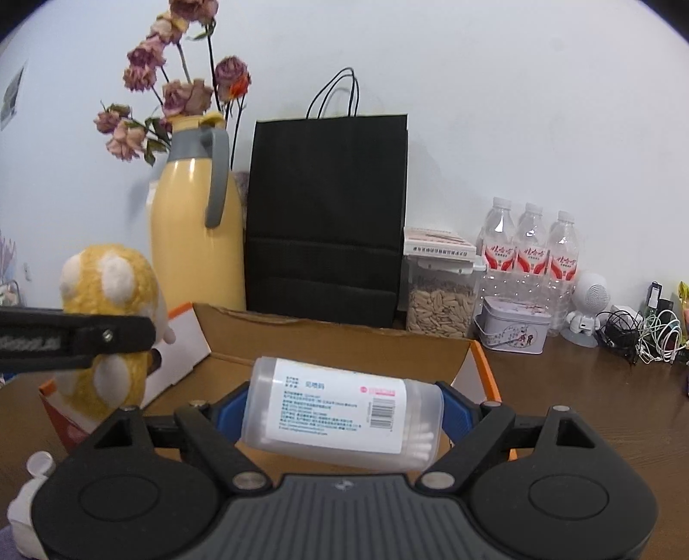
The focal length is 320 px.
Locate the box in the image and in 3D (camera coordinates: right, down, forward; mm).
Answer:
(482,366), at (115, 47, 250)

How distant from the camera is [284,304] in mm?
517

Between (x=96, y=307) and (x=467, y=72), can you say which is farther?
(x=467, y=72)

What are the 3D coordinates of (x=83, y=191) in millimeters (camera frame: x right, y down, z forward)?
(-811, -371, 689)

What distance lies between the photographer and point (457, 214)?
519 millimetres

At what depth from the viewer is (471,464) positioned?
0.200ft

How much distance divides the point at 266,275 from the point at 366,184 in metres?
0.216

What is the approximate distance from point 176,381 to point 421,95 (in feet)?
1.887

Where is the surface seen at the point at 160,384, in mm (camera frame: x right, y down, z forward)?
(-191, 75, 285)

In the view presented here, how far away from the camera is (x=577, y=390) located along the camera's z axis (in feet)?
1.083

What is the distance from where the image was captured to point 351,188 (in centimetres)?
43.9

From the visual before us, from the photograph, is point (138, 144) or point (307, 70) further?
point (307, 70)

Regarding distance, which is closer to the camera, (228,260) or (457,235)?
(228,260)

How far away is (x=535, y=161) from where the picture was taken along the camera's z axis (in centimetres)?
45.0

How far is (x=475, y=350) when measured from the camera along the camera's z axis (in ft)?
0.912

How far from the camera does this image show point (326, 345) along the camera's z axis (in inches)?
13.09

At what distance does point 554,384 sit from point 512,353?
0.309ft

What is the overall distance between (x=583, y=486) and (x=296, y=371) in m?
0.098
